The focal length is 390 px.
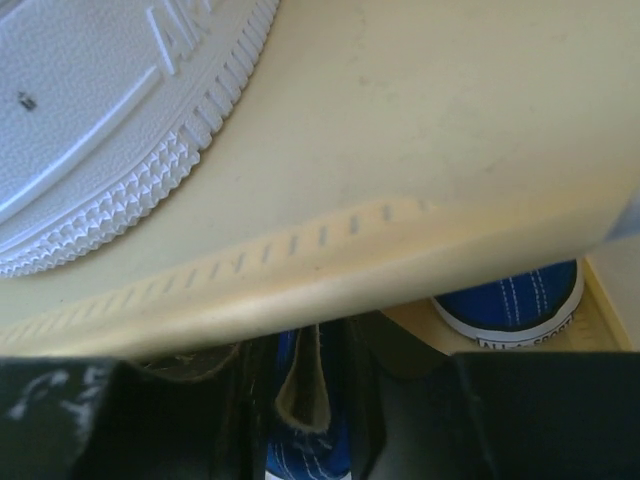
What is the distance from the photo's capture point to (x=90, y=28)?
0.060 meters

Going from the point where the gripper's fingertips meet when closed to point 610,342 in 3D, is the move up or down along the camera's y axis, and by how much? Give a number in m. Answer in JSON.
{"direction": "down", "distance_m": 0.021}

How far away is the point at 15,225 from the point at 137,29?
3.9 centimetres

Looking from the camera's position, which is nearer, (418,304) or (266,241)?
(266,241)

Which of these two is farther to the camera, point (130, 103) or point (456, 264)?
point (130, 103)

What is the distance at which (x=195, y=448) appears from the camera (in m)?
0.052

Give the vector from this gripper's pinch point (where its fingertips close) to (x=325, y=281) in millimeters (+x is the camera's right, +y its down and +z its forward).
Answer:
(4, -16, -106)

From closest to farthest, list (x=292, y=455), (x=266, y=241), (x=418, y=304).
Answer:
(x=266, y=241), (x=292, y=455), (x=418, y=304)

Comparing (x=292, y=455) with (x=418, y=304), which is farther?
(x=418, y=304)

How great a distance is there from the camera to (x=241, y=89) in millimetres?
86

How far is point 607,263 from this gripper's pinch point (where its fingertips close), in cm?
11.5

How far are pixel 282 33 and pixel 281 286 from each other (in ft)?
0.248

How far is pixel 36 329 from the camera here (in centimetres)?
6.6

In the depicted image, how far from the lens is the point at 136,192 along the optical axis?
0.230ft

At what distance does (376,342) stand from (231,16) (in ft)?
0.265

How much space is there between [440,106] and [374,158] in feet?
0.039

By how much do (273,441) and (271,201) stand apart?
0.081 metres

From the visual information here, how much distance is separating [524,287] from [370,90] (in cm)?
10.6

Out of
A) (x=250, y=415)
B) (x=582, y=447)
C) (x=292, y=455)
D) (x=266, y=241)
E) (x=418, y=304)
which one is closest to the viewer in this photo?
(x=582, y=447)

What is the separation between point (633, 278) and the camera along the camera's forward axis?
0.135 meters

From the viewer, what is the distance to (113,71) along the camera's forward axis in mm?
63

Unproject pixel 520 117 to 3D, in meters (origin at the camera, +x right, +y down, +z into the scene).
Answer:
(0.024, -0.015, 0.047)

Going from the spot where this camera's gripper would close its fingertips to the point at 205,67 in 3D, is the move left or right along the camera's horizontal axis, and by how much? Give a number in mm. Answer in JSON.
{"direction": "left", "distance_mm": 19}

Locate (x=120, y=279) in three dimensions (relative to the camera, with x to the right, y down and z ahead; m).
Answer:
(-0.034, 0.006, 0.065)

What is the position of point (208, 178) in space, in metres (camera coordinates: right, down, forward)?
(-0.021, -0.012, 0.073)

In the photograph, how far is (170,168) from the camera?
0.072m

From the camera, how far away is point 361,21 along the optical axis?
0.081 meters
